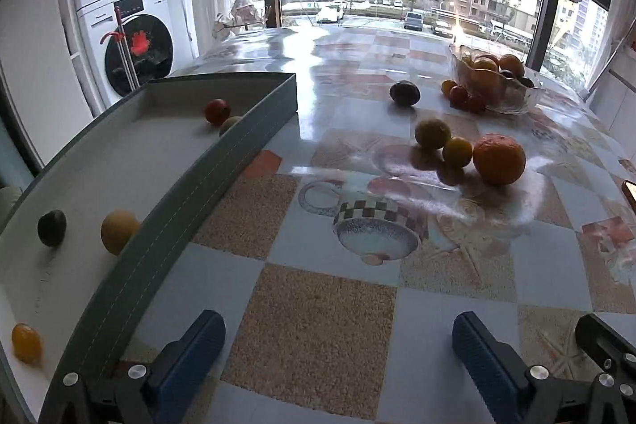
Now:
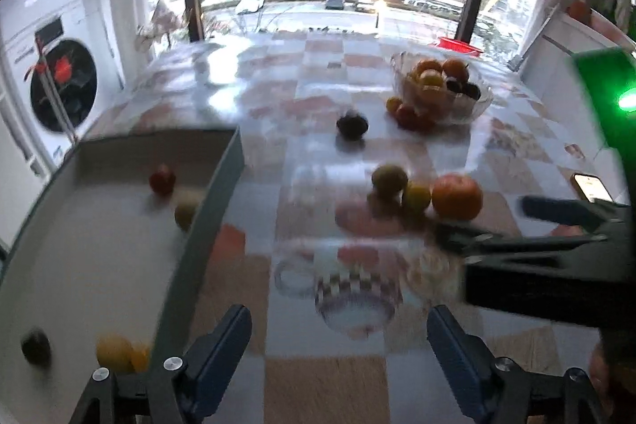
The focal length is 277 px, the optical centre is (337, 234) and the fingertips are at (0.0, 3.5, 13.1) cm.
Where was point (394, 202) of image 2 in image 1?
[435, 155]
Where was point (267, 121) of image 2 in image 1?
[326, 86]
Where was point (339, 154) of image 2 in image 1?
[389, 115]
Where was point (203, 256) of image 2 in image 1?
[234, 169]
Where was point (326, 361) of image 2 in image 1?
[328, 279]
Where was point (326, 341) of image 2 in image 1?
[335, 258]
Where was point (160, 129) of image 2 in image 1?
[226, 73]
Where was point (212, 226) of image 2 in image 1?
[252, 148]
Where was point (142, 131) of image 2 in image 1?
[209, 74]
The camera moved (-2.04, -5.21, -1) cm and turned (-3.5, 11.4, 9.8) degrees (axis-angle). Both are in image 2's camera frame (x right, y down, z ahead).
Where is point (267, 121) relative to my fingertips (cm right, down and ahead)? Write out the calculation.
Match in image 1: (326, 86)
Lens distortion: too large to triangulate
Depth by eye ≈ 25.5 cm
Right of the camera ≈ -7.0 cm
Down from the camera ≈ -11.3 cm
From the fingertips = (right, down, depth) - fingertips = (-7.0, -11.3, 25.5) - (0.0, 3.5, 13.1) = (-7.0, -14.8, 12.4) cm
Would the fingertips close on that exact spot? no
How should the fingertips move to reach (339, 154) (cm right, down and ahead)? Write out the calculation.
Match in image 1: (389, 115)
Lens distortion: too large to triangulate
Depth by eye ≈ 23.0 cm
Right of the camera ≈ 0.2 cm
Down from the camera ≈ -6.8 cm
From the fingertips = (right, down, depth) - fingertips = (0.2, -6.8, 23.0) - (0.0, 3.5, 13.1) = (0.2, -10.3, 9.9) cm
Would the fingertips close on that exact spot? no
